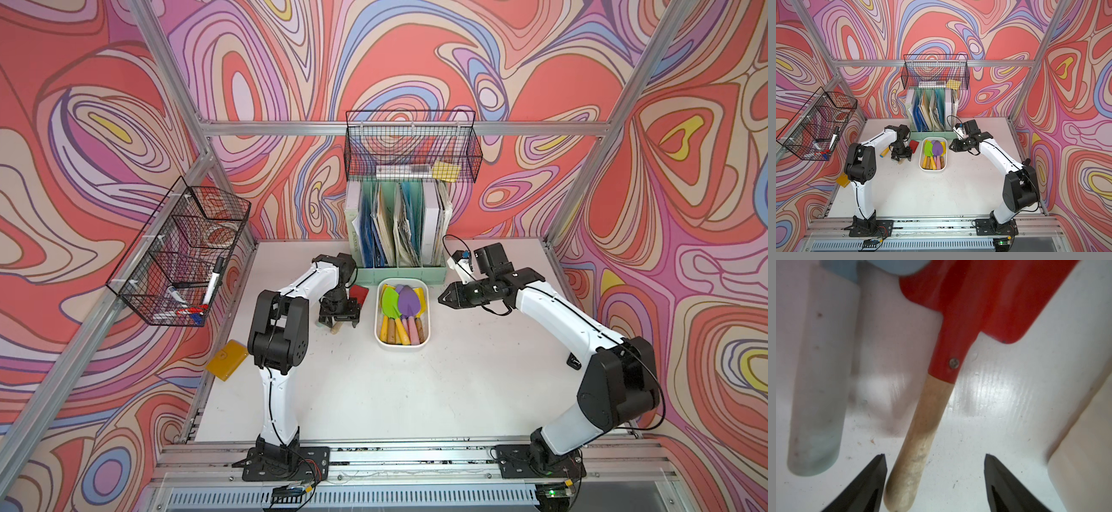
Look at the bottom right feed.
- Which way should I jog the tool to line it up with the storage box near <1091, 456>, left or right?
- My answer: right.
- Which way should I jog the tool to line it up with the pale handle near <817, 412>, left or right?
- My answer: left.
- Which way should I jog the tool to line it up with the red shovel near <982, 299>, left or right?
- My answer: right.
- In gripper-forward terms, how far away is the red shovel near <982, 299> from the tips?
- 0.6 in in the pointing direction.
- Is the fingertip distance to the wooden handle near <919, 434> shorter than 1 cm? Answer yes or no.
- No
